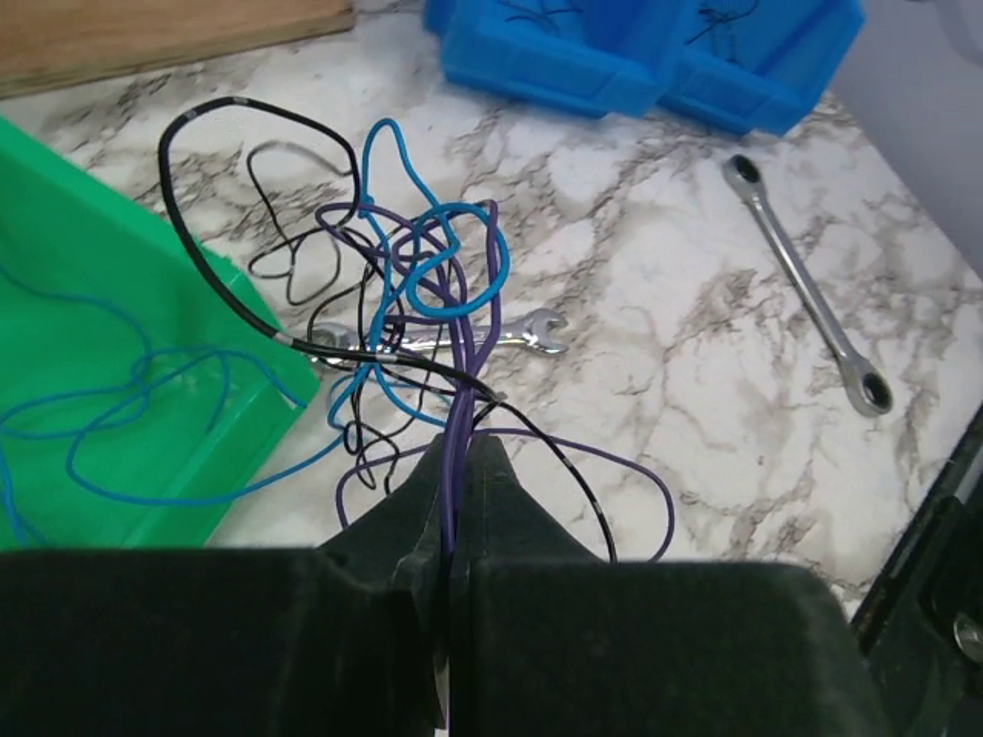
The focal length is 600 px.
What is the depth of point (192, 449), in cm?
25.0
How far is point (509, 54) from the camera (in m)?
0.36
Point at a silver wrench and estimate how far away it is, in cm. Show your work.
Position in the image: (868, 392)
Opposite edges: (730, 161), (881, 413)
Size in the image = sqrt((881 - 730)^2 + (413 - 161)^2) = 294 px
True size: about 22.6 cm
Depth = focal length * true size / size in the image = 600 * 22.6 / 294 = 46.1 cm
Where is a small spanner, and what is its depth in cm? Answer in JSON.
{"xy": [527, 330], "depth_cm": 34.2}
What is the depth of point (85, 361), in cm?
24.6
